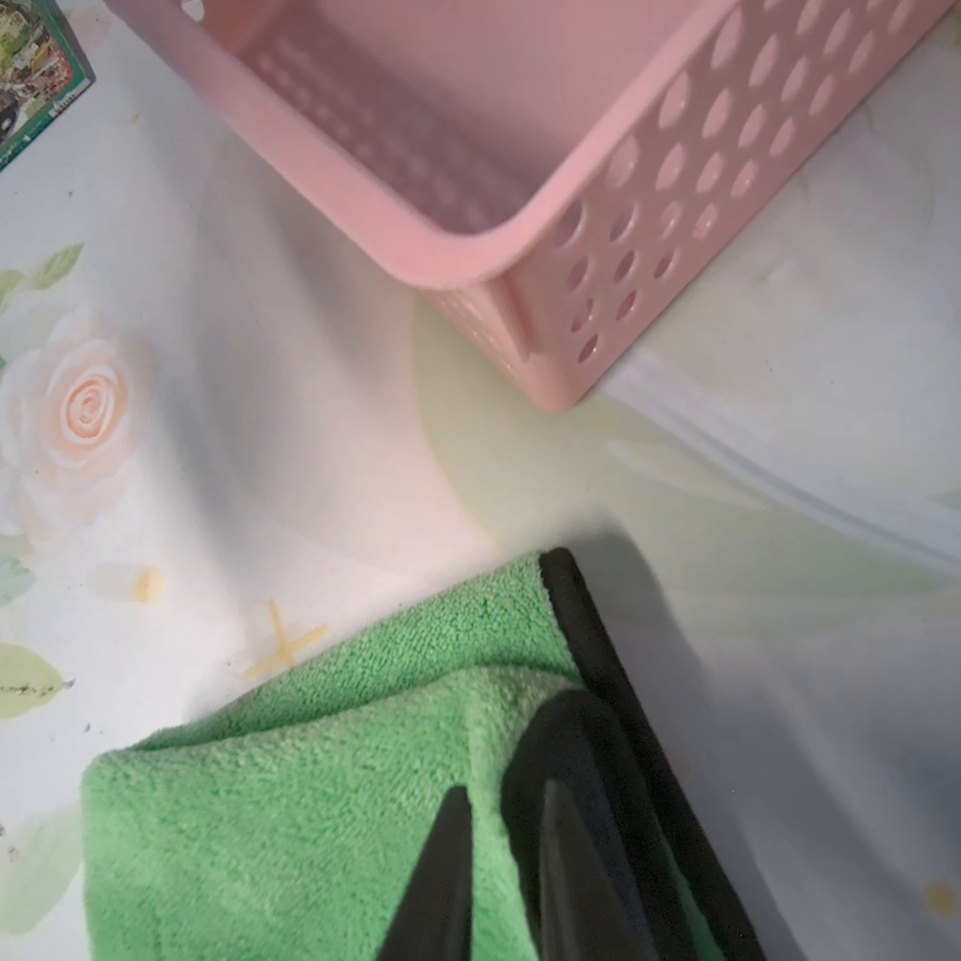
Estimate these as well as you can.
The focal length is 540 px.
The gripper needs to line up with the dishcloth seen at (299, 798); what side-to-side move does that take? Left by 4.9 cm
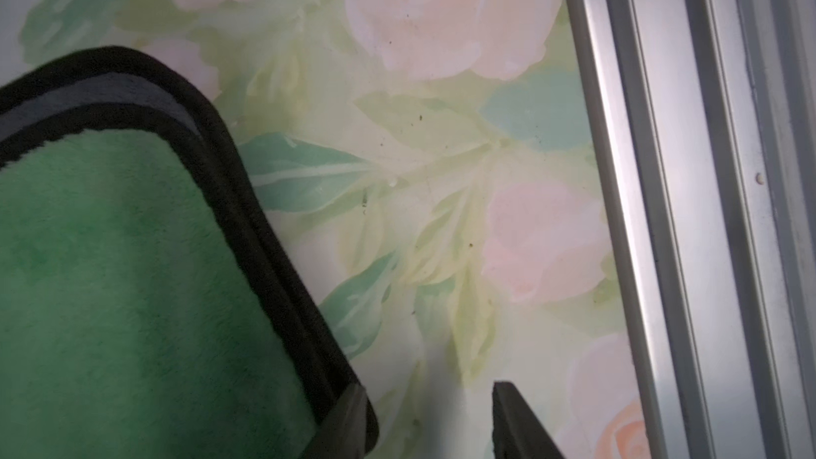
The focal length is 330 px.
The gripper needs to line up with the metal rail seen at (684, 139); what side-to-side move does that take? Right by 9.5 cm
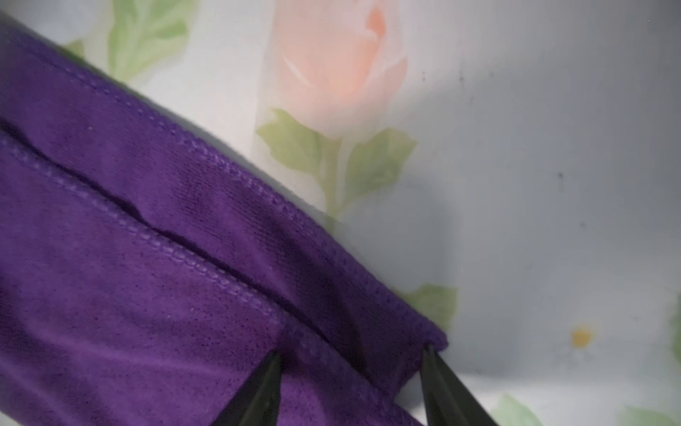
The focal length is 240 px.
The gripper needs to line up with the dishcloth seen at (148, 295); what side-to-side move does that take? Left by 7.9 cm
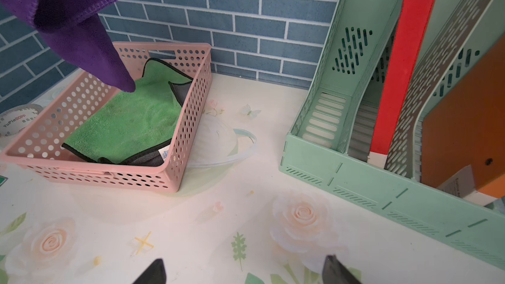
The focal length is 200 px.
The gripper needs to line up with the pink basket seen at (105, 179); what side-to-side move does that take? Left by 21.5 cm
